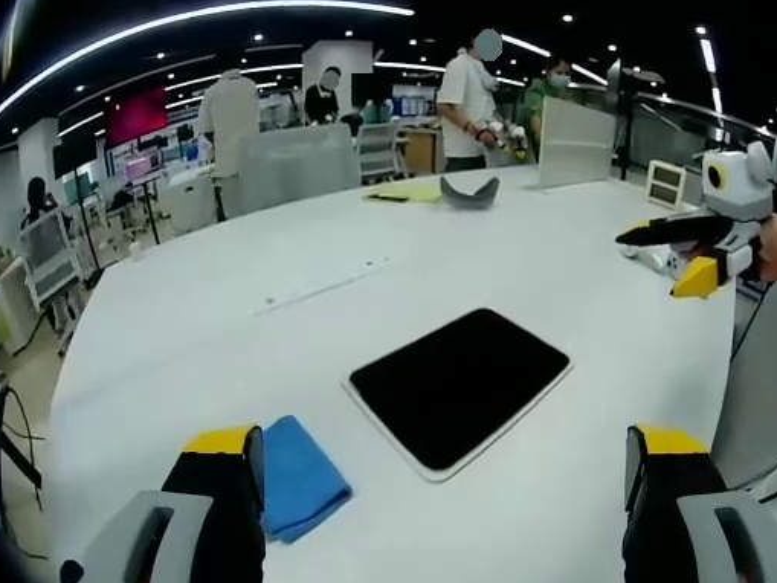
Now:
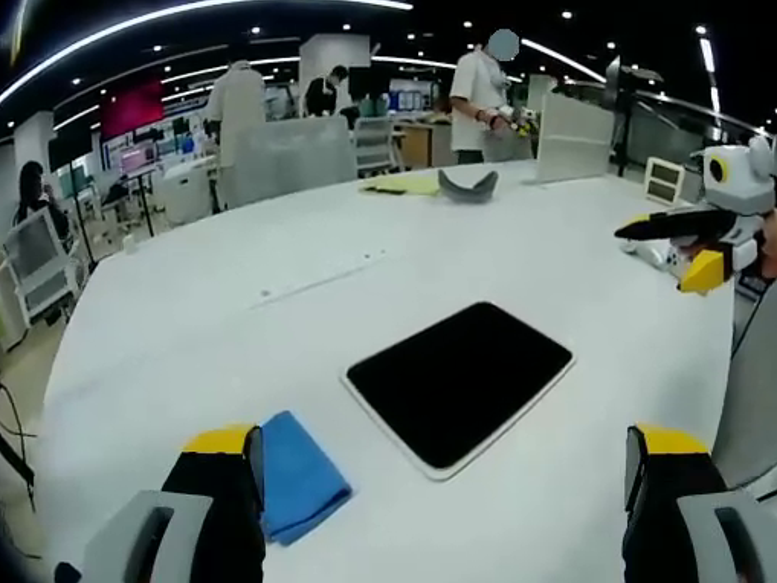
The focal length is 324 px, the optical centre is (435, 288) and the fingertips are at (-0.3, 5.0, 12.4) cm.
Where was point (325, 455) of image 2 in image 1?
[327, 457]
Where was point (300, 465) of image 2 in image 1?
[302, 465]
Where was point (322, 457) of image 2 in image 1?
[324, 458]
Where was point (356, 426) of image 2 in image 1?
[357, 429]
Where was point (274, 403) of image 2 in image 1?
[276, 406]
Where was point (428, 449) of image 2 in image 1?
[426, 451]
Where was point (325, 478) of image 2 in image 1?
[326, 479]
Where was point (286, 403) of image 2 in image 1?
[289, 407]
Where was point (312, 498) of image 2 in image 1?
[313, 498]
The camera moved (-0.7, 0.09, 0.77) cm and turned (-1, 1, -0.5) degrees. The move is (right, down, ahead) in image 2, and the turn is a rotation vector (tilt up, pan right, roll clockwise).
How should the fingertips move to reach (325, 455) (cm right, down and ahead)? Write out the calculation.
Same point in image 1: (327, 457)
Lens distortion: too large to triangulate
Depth by eye ≈ 23.7 cm
Right of the camera ≈ -9.3 cm
Down from the camera ≈ 14.2 cm
Offset = (right, down, depth) - fingertips = (-9.3, 14.2, 23.7) - (-0.3, 5.0, 12.4) = (-9.0, 9.2, 11.3) cm
Would the fingertips close on that exact spot? no
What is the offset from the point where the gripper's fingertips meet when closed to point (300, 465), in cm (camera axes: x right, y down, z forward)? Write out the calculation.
Same point in image 1: (302, 465)
Lens distortion: too large to triangulate
Depth by eye ≈ 22.4 cm
Right of the camera ≈ -11.3 cm
Down from the camera ≈ 14.9 cm
Offset = (right, down, depth) - fingertips = (-11.3, 14.9, 22.4) - (-0.3, 5.0, 12.4) = (-11.0, 9.9, 10.0) cm
Would the fingertips close on that exact spot? no
